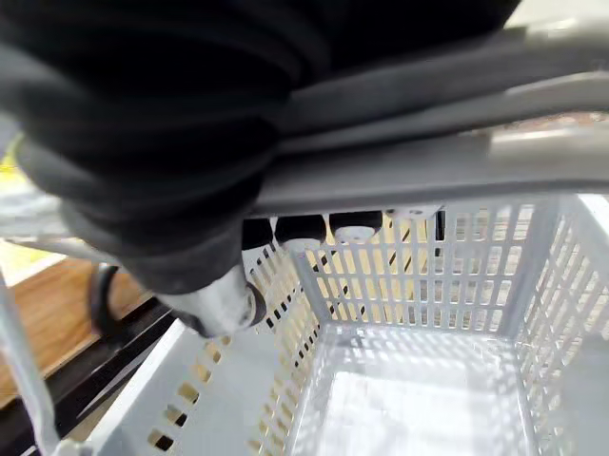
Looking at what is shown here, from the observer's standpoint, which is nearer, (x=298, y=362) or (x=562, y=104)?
(x=562, y=104)

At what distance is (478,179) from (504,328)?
0.320m

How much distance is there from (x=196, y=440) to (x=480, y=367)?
281 mm

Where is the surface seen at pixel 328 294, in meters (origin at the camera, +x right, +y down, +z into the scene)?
(0.039, 0.069, 0.355)

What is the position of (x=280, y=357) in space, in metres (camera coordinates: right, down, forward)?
(-0.016, 0.117, 0.283)

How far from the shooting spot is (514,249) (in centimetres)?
23.9

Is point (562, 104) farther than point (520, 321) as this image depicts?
No

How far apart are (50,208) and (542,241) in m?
0.288

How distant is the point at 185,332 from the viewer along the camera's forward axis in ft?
0.567

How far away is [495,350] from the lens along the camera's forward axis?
0.991 ft

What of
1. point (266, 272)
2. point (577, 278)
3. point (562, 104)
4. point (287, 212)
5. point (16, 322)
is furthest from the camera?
point (266, 272)

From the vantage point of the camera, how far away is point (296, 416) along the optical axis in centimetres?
30.4

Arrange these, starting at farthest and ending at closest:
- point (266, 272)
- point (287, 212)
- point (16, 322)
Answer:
point (266, 272) → point (16, 322) → point (287, 212)

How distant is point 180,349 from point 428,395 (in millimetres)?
262

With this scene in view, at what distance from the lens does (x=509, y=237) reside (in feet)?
0.772

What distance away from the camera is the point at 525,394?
0.263m

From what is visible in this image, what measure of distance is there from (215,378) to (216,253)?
0.163 m

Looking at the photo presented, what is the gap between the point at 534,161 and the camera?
0.048m

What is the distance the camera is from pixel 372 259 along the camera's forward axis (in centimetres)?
29.0

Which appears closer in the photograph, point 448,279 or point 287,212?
point 287,212

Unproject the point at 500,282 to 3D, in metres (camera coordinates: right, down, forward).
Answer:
(0.188, 0.040, 0.265)

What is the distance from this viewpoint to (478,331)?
0.307 meters

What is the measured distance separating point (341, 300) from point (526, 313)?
0.590ft
